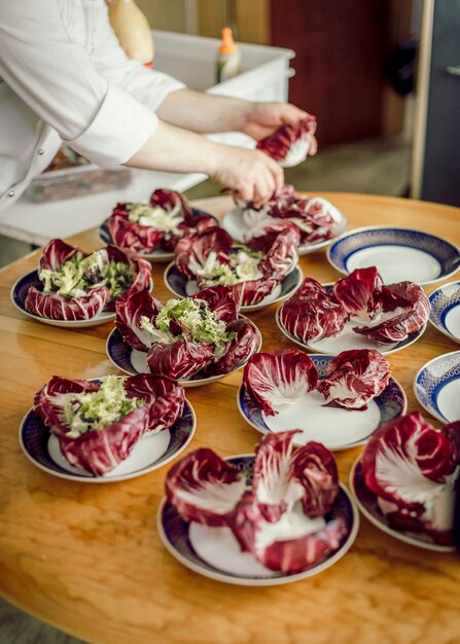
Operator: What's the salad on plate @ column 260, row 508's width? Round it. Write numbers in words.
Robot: twenty centimetres
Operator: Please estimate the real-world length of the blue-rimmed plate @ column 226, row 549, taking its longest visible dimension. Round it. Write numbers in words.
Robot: twenty-one centimetres
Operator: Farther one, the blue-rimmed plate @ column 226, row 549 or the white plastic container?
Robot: the white plastic container
